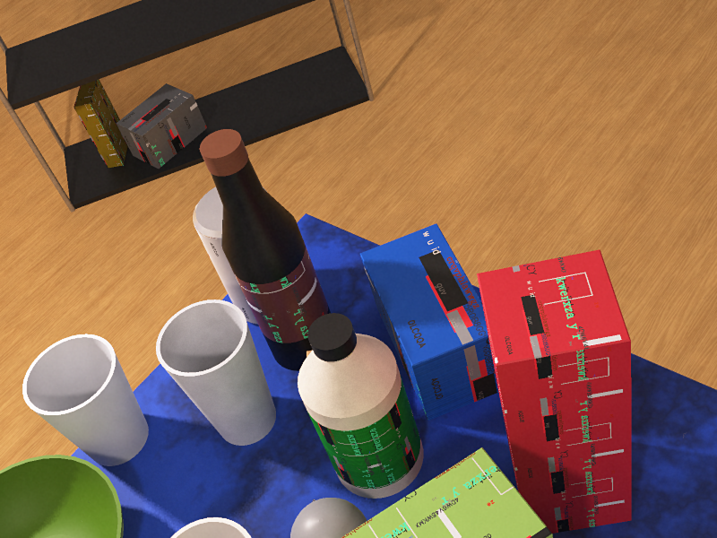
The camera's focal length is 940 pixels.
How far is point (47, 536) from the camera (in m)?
0.736
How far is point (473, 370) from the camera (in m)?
0.708
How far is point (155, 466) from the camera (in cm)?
76.2
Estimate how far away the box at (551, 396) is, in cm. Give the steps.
Actual size ≈ 7.2 cm
Opposite edges: (502, 406), (630, 382)
Apparent size = √((630 − 502)² + (406 − 382)²) = 130 px
Depth = focal length × actual size ÷ apparent size = 940 × 7.2 ÷ 130 = 52.1 cm
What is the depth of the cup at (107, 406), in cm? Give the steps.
Actual size ≈ 11.1 cm
Opposite edges: (42, 352), (146, 438)
Apparent size = √((146 − 42)² + (438 − 352)²) = 135 px
Depth = focal length × actual size ÷ apparent size = 940 × 11.1 ÷ 135 = 77.3 cm
